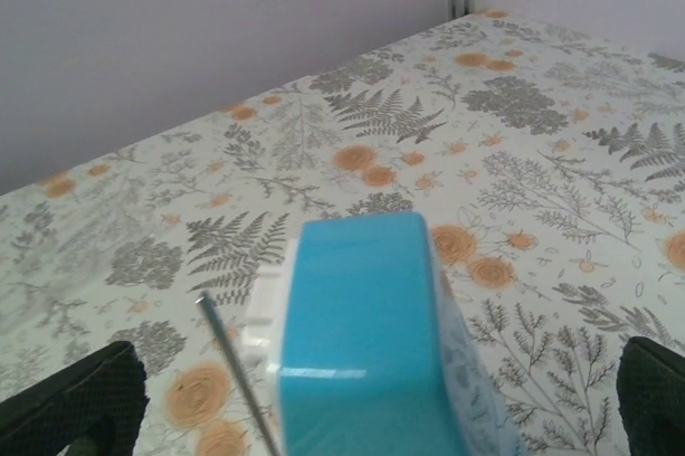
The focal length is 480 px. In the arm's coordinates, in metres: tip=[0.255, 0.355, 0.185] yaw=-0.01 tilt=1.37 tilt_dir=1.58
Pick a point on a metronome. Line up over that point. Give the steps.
Metronome: at (368, 341)
Spot straight below the gripper: (383, 371)
Offset right in the image ≈ 0.000 m
Offset up in the image ≈ -0.011 m, ignoring height (the point only appears above the landing spot because of the viewpoint)
Image right, in the arm's axes = (cos(yaw), sin(yaw)) = (cos(-0.01), sin(-0.01)) = (1.000, -0.010)
Image up, in the arm's axes = (-sin(yaw), cos(yaw)) = (0.010, 1.000)
Move = offset right × image right + offset up × image up = 0.000 × (1.000, -0.010) + (-0.011) × (0.010, 1.000) = (0.000, -0.011) m
Goal = tip + move = (0.255, 0.355) + (0.000, -0.011) = (0.255, 0.344) m
Distance to move = √(0.000² + (-0.011)²) = 0.011 m
Lined up to begin with (within 0.02 m)? 0.011 < 0.02, so yes
